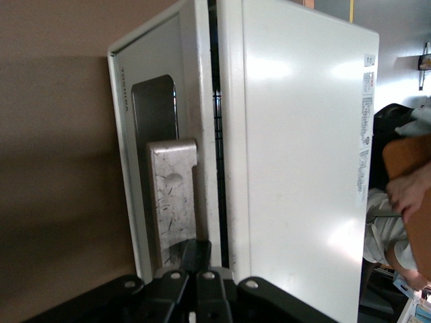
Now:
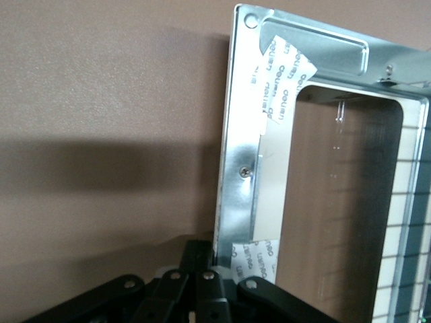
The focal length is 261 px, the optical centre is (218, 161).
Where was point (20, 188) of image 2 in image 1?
out of view
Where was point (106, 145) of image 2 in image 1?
out of view
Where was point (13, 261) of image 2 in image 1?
out of view
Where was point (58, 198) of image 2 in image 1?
out of view
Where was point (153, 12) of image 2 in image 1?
out of view
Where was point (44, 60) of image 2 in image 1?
out of view
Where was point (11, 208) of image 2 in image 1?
out of view
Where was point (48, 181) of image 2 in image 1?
out of view
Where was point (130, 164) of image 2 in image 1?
out of view
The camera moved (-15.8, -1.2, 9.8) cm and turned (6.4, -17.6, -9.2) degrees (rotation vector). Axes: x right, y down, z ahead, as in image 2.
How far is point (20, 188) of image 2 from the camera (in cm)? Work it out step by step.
Match in image 1: out of view, so can't triangulate
Estimated depth ≈ 13.3 cm
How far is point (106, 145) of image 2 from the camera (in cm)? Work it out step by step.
Match in image 1: out of view, so can't triangulate
Estimated depth ≈ 14.6 cm
